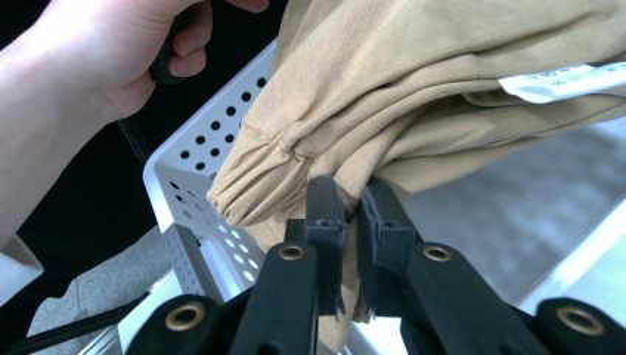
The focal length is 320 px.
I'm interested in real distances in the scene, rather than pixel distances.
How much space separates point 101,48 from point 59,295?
132.3 cm

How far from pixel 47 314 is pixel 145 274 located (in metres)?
0.514

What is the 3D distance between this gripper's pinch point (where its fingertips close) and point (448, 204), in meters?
0.125

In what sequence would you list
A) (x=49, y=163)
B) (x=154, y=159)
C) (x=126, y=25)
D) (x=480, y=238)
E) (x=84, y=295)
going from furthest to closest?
(x=84, y=295)
(x=154, y=159)
(x=480, y=238)
(x=49, y=163)
(x=126, y=25)

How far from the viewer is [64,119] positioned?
0.158 metres

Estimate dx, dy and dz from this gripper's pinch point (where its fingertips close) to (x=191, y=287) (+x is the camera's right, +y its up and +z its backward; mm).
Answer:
(-67, -47, -42)

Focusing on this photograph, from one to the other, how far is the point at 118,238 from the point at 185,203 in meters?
1.008

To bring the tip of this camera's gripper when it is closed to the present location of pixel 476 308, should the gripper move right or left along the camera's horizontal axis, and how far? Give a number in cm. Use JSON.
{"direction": "right", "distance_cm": 1.8}

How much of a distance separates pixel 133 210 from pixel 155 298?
2.622 feet

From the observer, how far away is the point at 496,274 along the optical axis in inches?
6.92

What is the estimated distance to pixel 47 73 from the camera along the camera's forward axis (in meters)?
0.144

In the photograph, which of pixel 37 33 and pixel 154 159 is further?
pixel 154 159

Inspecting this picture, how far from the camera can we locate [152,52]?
0.158 metres

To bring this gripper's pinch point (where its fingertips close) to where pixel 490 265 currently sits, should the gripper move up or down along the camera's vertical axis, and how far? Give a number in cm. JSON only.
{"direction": "down", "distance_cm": 4.3}

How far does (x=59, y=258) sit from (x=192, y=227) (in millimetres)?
1122

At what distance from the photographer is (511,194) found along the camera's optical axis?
0.638 feet

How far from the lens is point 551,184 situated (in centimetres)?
18.7

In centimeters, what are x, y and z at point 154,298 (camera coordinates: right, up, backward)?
(-13.2, -10.1, -26.7)

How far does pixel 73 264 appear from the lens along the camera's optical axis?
41.41 inches

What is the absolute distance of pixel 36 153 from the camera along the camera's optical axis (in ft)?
0.512

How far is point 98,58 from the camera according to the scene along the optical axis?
146 mm

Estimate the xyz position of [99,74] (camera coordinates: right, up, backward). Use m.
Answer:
(-0.102, 0.049, -0.152)

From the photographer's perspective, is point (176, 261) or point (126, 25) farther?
point (176, 261)

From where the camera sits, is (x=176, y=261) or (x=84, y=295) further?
(x=84, y=295)

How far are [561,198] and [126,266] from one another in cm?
141.4

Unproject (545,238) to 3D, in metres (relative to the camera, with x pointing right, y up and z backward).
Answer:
(0.128, -0.034, -0.175)

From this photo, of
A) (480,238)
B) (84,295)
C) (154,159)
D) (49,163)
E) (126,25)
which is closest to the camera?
(126,25)
